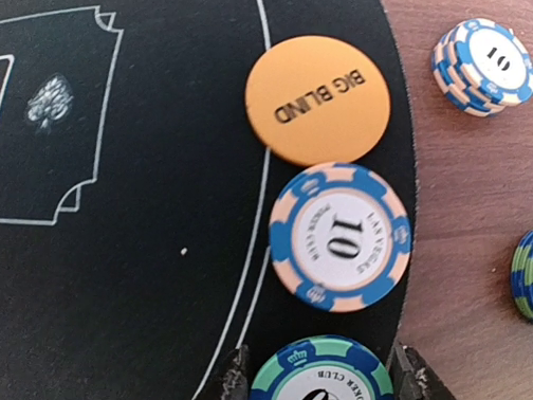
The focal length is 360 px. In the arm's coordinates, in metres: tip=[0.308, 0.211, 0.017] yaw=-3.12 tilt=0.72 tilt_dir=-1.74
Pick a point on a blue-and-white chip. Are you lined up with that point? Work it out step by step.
Blue-and-white chip: pixel (339, 221)
Spot straight below the gripper: (324, 366)
Offset right in the picture: about 0.004 m
Offset up in the picture: about 0.041 m
Picture right, in the arm's axes = (cos(yaw), sin(yaw)) = (cos(-3.12), sin(-3.12)) = (-1.000, -0.022)
Picture up, in the arm's axes = (-sin(yaw), cos(yaw)) = (0.022, -1.000)
Move = offset right * picture right + offset up * picture up = 0.004 * (-1.000, -0.022) + 0.041 * (0.022, -1.000) = (-0.003, -0.041) m
New position = tip + move = (0.308, 0.211) + (-0.003, -0.041) = (0.305, 0.170) m
Length of the move = sqrt((-0.003)^2 + (-0.041)^2) = 0.041 m
Lined up (within 0.02 m)? 0.041 >= 0.02, so no
